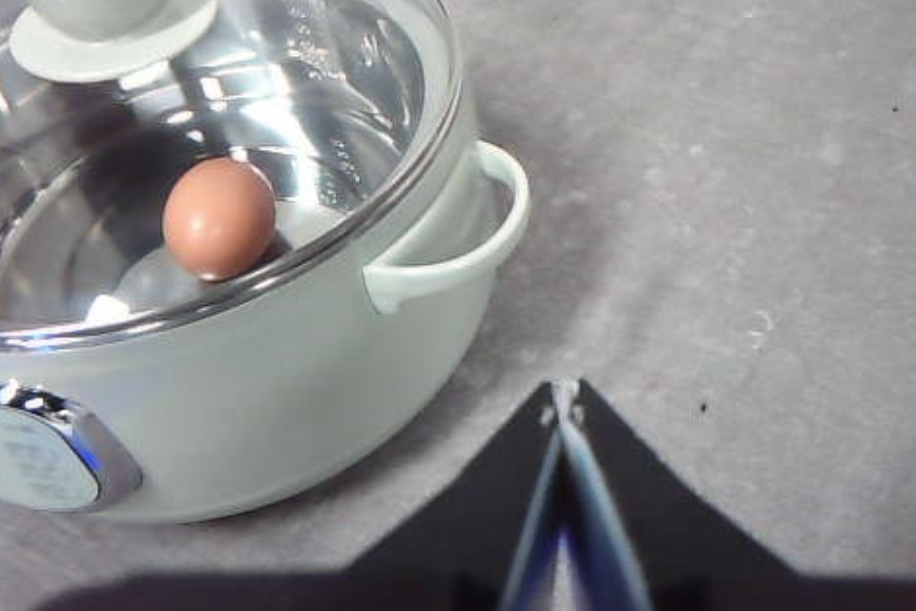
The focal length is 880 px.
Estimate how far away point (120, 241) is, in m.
0.424
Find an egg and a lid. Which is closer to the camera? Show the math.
Egg: pixel (219, 217), depth ≈ 35.8 cm
Lid: pixel (180, 82), depth ≈ 42.1 cm
Comparison: 35.8 < 42.1
Closer: egg
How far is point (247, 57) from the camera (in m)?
0.419
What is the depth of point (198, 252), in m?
0.359
